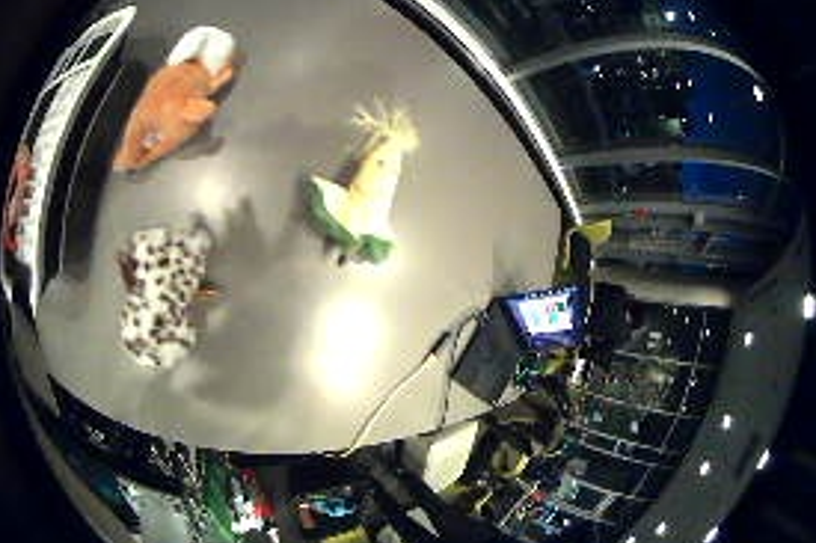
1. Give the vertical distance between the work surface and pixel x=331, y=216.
It's 4.1 cm up.
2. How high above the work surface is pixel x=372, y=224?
It's 5.7 cm up.
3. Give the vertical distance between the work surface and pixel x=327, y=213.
Its height is 3.9 cm.
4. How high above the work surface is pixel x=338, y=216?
Its height is 4.3 cm.
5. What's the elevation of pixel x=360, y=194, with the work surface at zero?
It's 4.8 cm up.
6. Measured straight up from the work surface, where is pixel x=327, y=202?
It's 3.7 cm up.
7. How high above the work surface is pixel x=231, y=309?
It's 0.0 cm up.
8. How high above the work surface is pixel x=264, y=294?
It's 0.0 cm up.
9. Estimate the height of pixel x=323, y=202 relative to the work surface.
It's 3.8 cm up.
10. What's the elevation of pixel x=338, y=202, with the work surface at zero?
It's 3.5 cm up.
